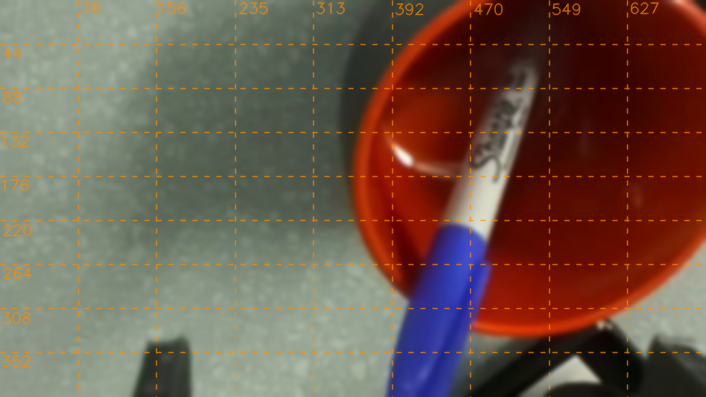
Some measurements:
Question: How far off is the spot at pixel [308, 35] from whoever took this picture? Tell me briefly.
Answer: Its depth is about 273 millimeters.

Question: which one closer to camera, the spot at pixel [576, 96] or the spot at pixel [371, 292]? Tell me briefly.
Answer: The spot at pixel [576, 96] sits closer.

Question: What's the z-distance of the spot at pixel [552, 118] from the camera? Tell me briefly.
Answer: Approximately 267 millimeters.

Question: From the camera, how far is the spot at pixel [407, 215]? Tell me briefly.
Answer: 248 millimeters, roughly.

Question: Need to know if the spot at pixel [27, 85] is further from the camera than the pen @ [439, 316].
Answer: Yes.

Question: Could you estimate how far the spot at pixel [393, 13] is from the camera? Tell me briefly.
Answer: About 218 millimeters.

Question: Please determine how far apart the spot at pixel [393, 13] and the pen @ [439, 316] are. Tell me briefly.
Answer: Looks like 76 millimeters.

